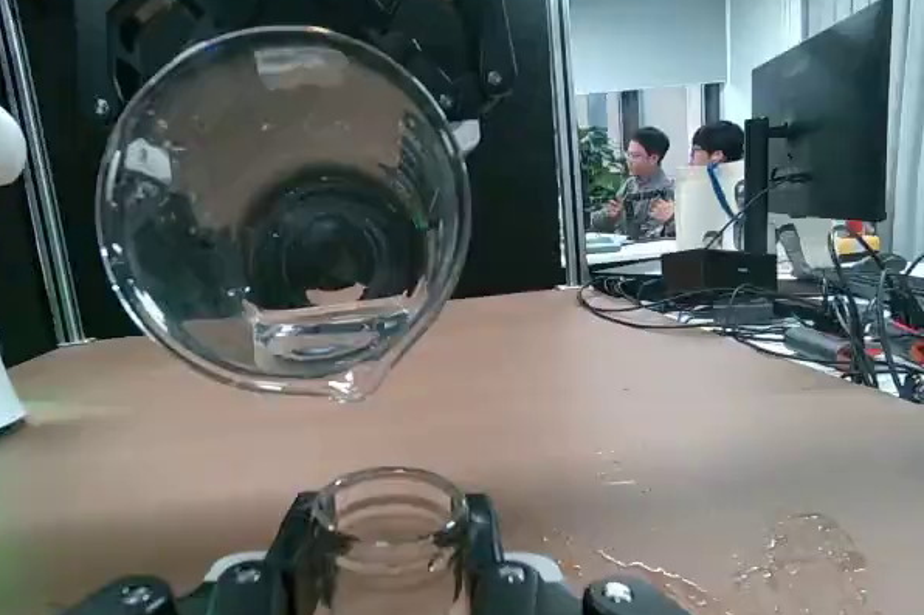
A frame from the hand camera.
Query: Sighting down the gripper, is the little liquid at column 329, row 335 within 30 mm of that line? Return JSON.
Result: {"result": false}
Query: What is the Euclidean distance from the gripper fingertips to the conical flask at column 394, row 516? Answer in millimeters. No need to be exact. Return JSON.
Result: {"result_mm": 2}
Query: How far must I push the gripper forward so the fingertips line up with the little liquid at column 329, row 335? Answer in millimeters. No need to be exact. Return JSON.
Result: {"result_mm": 52}
